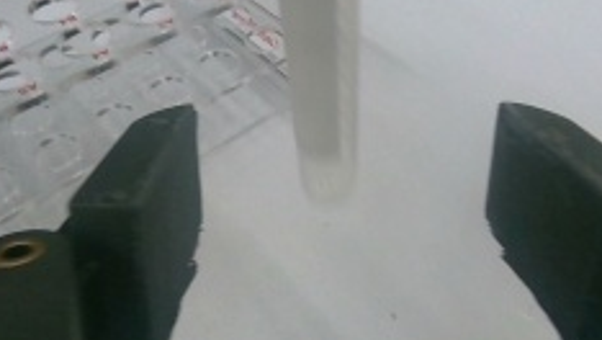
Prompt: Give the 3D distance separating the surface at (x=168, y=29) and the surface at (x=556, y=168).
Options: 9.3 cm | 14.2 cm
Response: 14.2 cm

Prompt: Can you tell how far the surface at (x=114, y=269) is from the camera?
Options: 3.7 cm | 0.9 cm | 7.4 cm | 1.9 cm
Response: 7.4 cm

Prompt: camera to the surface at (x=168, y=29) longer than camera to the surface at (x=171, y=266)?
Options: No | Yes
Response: Yes

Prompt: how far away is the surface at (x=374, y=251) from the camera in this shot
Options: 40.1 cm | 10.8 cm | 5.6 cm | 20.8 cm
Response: 20.8 cm

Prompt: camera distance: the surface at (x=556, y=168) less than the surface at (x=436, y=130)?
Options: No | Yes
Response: Yes

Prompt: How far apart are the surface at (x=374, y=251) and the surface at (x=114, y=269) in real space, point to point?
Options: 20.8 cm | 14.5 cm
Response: 14.5 cm

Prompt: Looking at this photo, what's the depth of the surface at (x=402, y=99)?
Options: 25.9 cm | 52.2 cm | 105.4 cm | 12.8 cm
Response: 25.9 cm

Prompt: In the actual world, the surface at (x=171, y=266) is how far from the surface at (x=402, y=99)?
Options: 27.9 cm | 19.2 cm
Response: 19.2 cm

